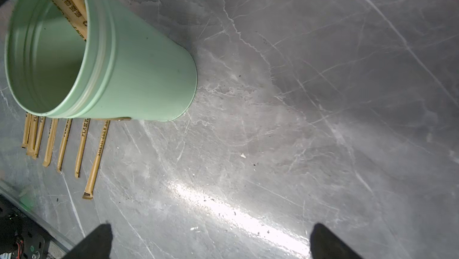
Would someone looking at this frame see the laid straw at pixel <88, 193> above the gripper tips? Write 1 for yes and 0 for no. 1
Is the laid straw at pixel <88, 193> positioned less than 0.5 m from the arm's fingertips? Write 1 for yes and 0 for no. 1
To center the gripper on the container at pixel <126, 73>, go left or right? Left
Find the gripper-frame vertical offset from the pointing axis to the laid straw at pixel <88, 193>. Down by 0.166 m
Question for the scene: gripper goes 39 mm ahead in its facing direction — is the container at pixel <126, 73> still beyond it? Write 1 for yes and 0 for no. 1
